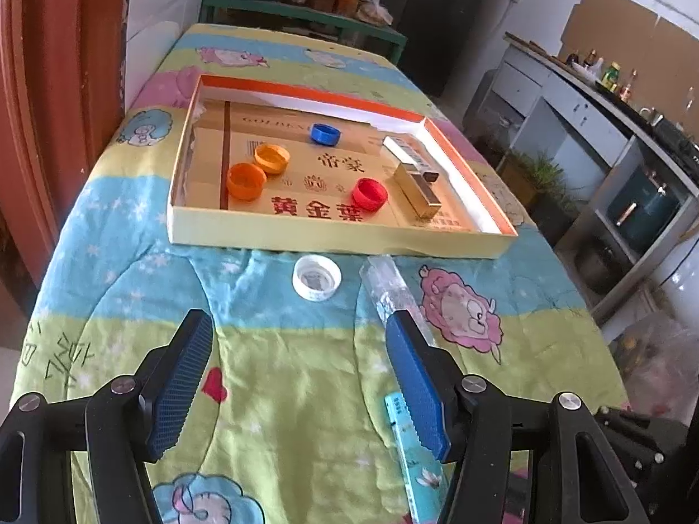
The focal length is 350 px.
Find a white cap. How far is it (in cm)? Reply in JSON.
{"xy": [317, 277], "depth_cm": 22.6}
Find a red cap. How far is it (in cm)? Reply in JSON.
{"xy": [370, 194], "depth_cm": 30.8}
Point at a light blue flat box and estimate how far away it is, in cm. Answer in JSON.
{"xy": [412, 458], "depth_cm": 14.4}
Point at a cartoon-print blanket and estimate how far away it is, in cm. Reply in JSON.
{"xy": [308, 402], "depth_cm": 16.7}
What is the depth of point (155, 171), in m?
0.262
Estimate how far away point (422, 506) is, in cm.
12.4
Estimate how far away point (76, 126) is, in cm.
24.5
